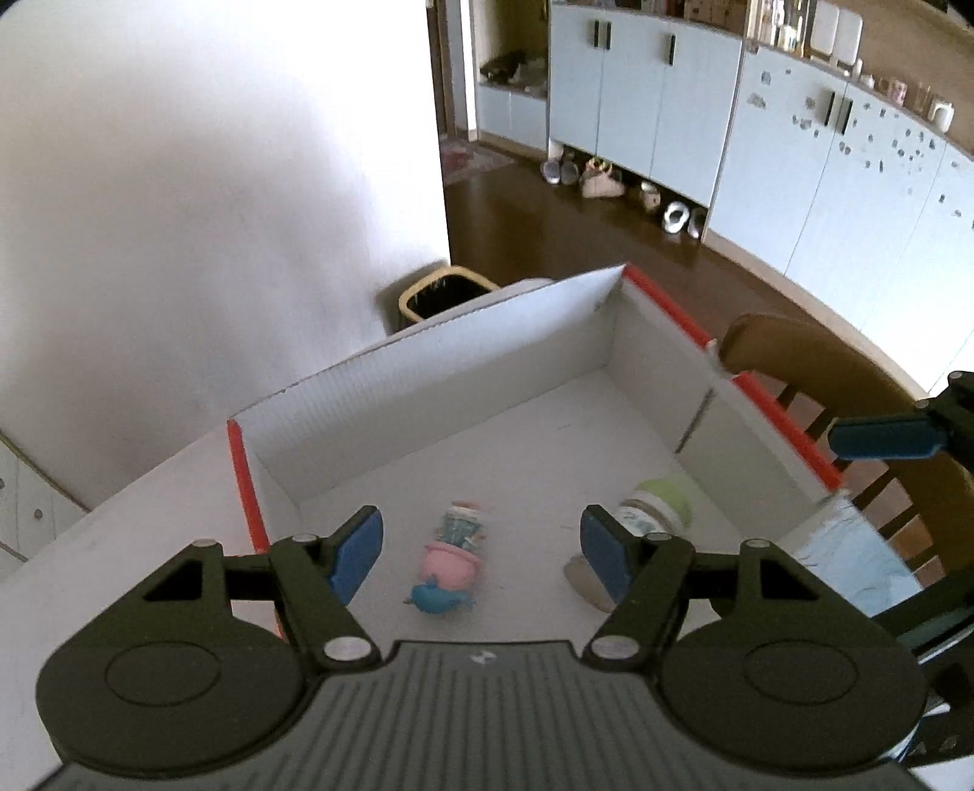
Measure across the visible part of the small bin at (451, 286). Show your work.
Real size ≈ 23.1 cm
Edges: (399, 307), (479, 274)
Size in the image = √((479 - 399)² + (307 - 274)²) = 87 px
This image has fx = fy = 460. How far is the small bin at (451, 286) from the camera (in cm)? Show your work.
Depth = focal length · real size / size in the image = 460 · 23.1 / 87 = 122.1 cm
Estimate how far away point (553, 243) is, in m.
1.828
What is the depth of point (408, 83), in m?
0.828
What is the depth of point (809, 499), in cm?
20.9
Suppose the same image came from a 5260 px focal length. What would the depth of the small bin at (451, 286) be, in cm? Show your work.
Depth = focal length · real size / size in the image = 5260 · 23.1 / 87 = 1396.6 cm
